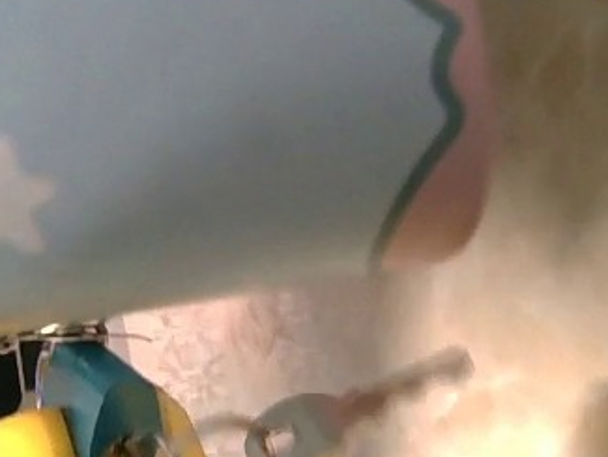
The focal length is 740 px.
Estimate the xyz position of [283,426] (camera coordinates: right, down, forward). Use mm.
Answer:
(-7, 63, 232)

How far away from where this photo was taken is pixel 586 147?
0.301 feet

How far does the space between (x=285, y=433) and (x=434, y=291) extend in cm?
11.8

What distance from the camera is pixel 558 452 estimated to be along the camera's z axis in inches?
4.11

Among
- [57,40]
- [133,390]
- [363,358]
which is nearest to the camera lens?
[57,40]

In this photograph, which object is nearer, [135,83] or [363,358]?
[135,83]

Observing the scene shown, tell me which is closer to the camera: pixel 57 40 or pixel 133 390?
pixel 57 40

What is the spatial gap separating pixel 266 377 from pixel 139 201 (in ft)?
0.659

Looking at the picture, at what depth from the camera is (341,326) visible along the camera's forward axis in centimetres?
17.6

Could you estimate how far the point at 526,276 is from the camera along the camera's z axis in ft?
0.348

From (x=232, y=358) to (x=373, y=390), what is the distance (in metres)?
0.135

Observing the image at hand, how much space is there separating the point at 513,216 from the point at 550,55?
0.077 feet

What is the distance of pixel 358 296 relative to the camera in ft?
0.536

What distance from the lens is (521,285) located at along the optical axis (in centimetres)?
10.8

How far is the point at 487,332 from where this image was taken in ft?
0.385

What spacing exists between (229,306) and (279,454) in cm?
6.7

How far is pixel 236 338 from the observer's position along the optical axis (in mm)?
277

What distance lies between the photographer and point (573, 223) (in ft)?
0.314

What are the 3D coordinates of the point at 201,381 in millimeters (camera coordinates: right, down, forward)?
(-51, 76, 363)

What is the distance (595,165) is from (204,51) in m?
0.058

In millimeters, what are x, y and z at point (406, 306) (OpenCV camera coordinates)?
(20, 15, 143)

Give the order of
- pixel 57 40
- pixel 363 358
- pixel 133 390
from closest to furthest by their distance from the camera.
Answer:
pixel 57 40 < pixel 133 390 < pixel 363 358
